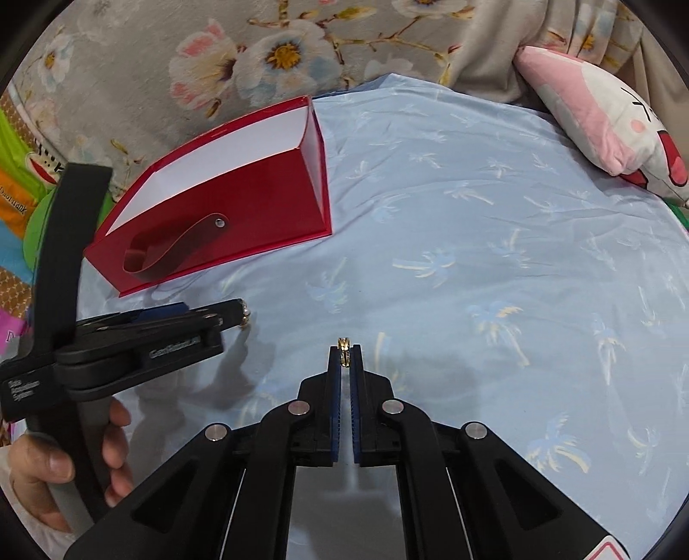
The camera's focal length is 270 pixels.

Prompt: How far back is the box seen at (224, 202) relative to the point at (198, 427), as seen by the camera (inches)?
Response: Estimated 2.2 inches.

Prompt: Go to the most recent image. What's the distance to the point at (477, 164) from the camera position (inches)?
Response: It's about 11.5 inches away.

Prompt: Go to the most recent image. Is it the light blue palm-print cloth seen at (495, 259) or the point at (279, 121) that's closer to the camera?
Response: I'd say the light blue palm-print cloth seen at (495, 259).

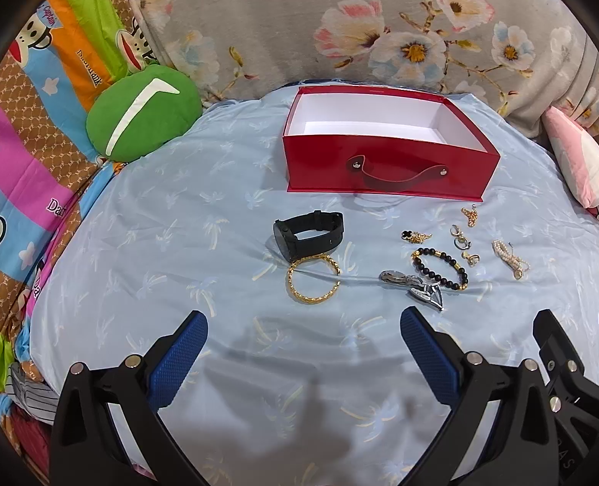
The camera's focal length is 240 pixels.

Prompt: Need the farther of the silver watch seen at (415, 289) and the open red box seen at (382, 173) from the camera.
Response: Probably the open red box.

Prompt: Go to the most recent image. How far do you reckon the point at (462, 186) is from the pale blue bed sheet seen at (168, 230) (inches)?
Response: 18.3 inches

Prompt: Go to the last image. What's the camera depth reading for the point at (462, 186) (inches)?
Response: Approximately 11.7 inches.

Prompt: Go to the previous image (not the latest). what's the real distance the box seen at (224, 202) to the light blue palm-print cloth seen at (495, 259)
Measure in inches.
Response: They're about 9.5 inches apart.

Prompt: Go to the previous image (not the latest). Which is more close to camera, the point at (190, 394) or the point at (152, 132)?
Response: That would be the point at (190, 394).

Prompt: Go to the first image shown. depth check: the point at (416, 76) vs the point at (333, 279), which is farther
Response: The point at (416, 76) is farther.

